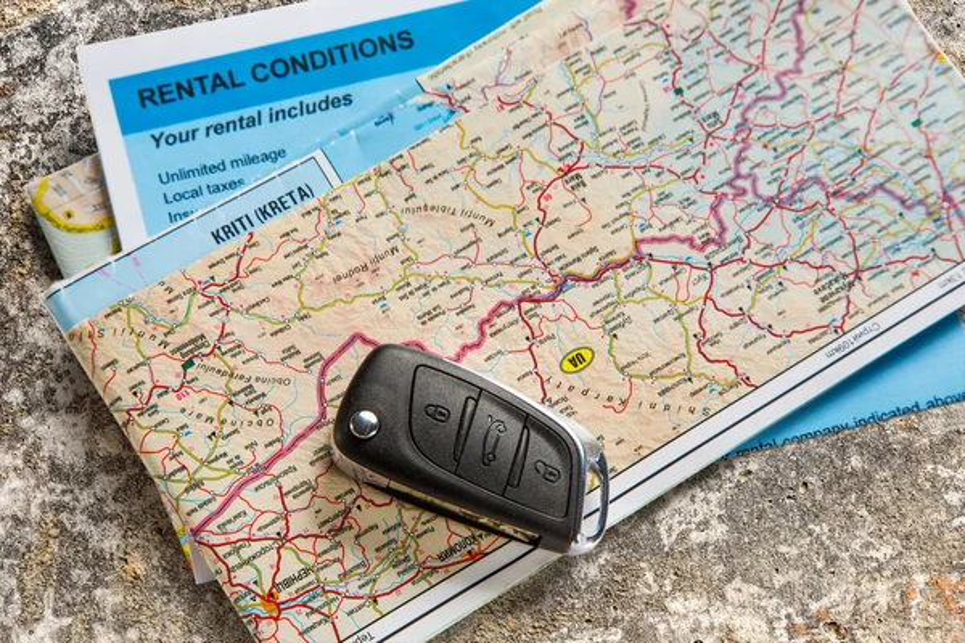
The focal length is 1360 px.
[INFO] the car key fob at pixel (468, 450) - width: 3.7 centimeters.
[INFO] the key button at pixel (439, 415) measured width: 1.6 centimeters.
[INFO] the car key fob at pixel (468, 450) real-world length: 7.4 centimeters.
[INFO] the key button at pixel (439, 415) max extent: 2.5 centimeters.
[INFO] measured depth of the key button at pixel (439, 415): 35.6 centimeters.
